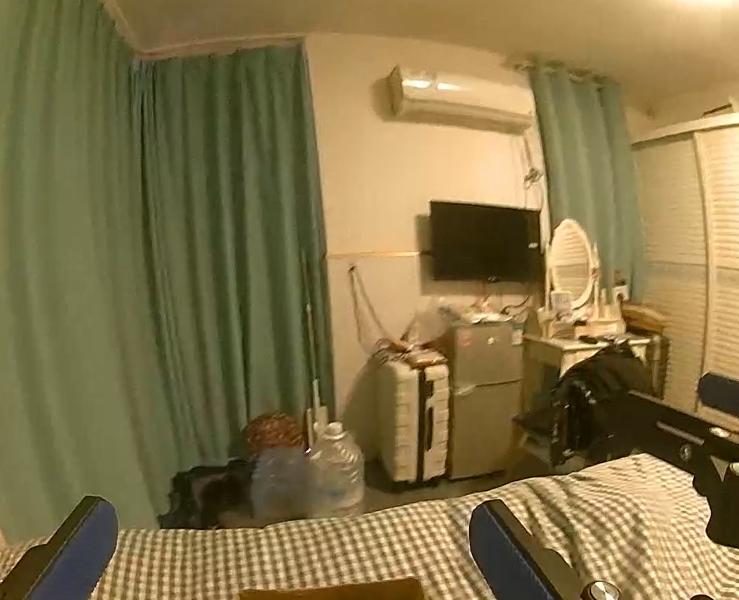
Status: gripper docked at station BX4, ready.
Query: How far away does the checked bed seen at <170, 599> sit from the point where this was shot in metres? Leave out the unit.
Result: 0.45
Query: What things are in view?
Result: Curtains, air conditioner, TV, small fridge, suitcase, mirror, dressing table, water bottle, bed, wardrobe.
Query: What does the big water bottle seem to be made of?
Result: It seems to be made of clear plastic.
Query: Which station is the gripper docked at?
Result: The gripper is docked at station BX4.
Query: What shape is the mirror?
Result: The mirror is oval.
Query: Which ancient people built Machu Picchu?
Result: The Inca built Machu Picchu.
